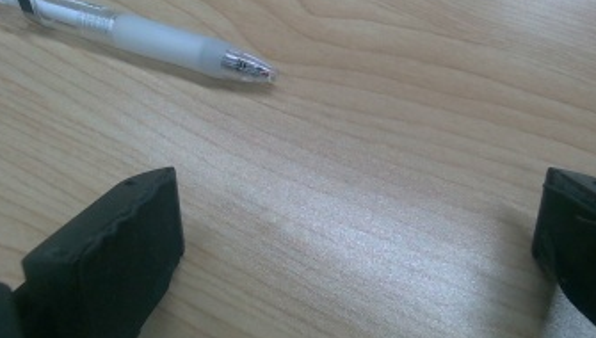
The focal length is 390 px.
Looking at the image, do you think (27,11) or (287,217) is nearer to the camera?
(287,217)

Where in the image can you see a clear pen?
(127, 29)

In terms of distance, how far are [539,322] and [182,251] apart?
0.091 m

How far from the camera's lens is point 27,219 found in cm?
10.9

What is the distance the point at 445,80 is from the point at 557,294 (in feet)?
0.225

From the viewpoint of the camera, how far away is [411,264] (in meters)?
0.098

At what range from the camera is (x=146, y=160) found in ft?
0.378

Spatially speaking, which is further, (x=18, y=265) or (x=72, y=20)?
(x=72, y=20)

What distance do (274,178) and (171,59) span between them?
0.052 m

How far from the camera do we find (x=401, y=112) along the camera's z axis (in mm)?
117

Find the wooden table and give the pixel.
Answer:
[445, 82]

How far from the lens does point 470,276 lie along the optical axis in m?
0.096

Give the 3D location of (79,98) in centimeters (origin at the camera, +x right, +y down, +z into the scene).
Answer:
(-6.9, -2.2, 12.6)

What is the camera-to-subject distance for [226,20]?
138 mm

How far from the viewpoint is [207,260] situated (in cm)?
10.1

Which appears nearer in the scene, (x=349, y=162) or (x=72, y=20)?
(x=349, y=162)

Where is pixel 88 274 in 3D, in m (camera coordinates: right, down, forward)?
(-0.031, 0.016, 0.059)

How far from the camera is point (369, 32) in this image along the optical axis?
0.431 ft
